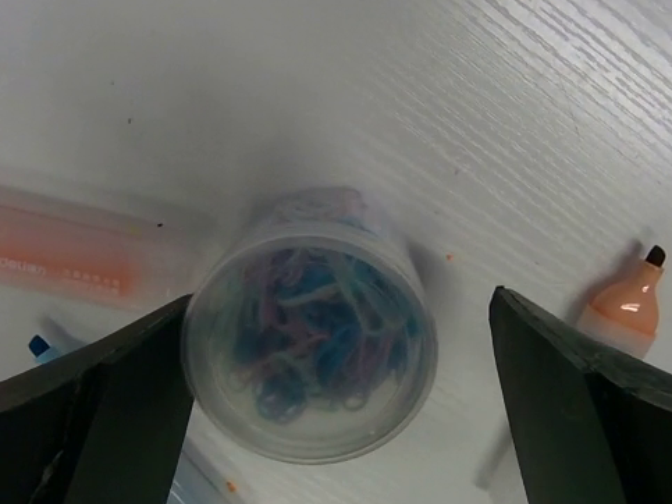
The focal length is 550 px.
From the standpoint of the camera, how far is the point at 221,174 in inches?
6.57

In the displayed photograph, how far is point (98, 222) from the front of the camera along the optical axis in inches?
6.79

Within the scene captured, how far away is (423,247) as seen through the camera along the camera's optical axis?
6.78 inches

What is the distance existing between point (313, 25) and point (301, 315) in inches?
3.20

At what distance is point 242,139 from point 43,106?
5.8cm

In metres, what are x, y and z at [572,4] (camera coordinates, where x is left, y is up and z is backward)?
(-0.067, 0.069, -0.148)

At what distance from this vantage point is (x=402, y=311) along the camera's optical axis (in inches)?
5.01

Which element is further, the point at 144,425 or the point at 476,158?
the point at 476,158

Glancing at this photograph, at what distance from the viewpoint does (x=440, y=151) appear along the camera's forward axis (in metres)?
0.162

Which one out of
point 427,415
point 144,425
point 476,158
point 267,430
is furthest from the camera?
point 427,415

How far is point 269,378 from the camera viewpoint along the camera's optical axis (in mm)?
133

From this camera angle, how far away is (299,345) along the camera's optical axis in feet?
0.432

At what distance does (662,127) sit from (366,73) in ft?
0.297

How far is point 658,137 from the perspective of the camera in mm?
159

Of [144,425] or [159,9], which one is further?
[159,9]

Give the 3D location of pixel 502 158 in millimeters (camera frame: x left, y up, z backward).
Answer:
(-50, 28, -162)

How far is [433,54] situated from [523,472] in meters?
0.112

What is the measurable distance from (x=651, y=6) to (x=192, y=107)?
0.134 m

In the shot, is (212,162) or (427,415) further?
(427,415)

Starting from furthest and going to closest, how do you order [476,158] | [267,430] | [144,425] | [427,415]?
[427,415]
[476,158]
[267,430]
[144,425]

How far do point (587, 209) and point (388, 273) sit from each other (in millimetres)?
81

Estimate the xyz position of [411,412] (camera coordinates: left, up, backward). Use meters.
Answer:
(-0.018, -0.039, -0.133)

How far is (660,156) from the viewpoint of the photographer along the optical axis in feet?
0.526
